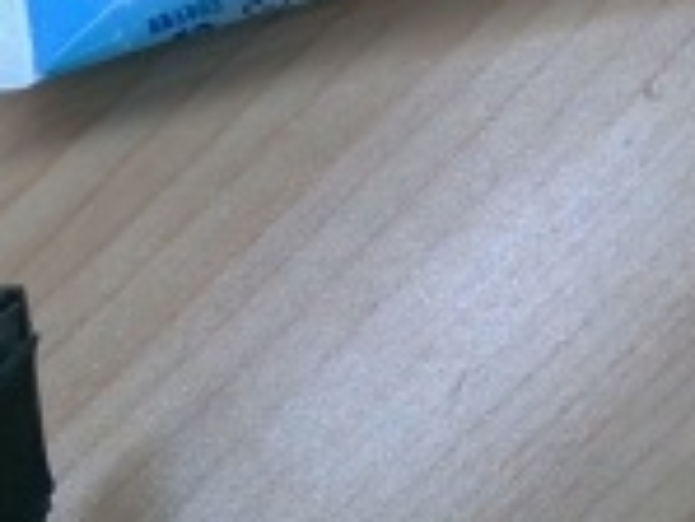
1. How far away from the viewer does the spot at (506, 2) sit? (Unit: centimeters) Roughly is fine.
15
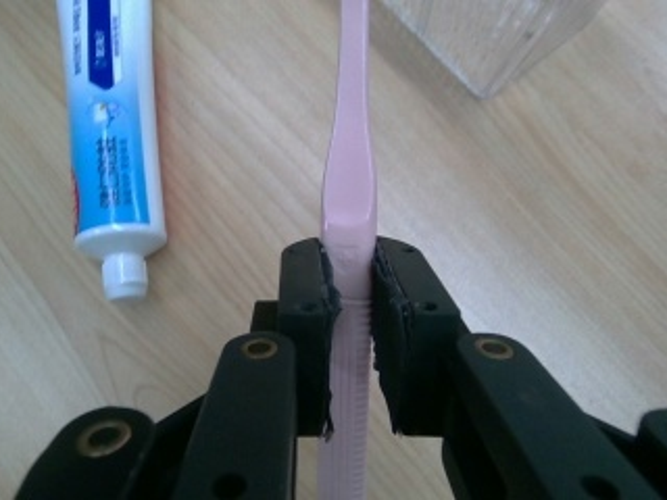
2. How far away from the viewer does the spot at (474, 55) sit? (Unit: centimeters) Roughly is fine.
21
